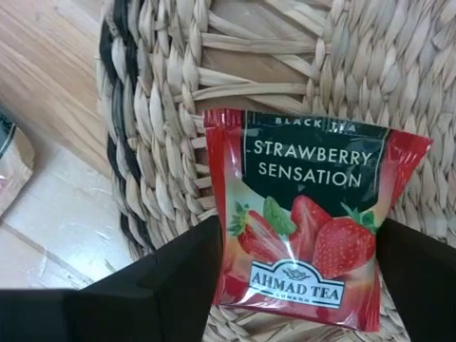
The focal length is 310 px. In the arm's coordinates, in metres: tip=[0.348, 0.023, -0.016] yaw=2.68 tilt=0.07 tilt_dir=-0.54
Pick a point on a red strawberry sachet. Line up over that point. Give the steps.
Red strawberry sachet: pixel (303, 233)
Where the gripper would land: (300, 225)
Gap right in the picture ≈ 0.000 m
Gap up in the picture ≈ 0.008 m, after correcting for the viewing angle (in raw pixels, the point is below the landing spot)
Picture right, in the arm's axes = (cos(yaw), sin(yaw)) = (cos(2.68), sin(2.68)) = (-0.895, 0.445)
Picture up, in the arm's axes = (-sin(yaw), cos(yaw)) = (-0.445, -0.895)
Move = gap right × picture right + gap up × picture up = 0.000 × (-0.895, 0.445) + 0.008 × (-0.445, -0.895) = (-0.004, -0.007) m
New position = tip + move = (0.348, 0.023) + (-0.004, -0.007) = (0.344, 0.016) m
Distance to move = √((-0.004)² + (-0.007)²) = 0.008 m
Lined up to begin with (within 0.02 m)? 0.008 < 0.02, so yes
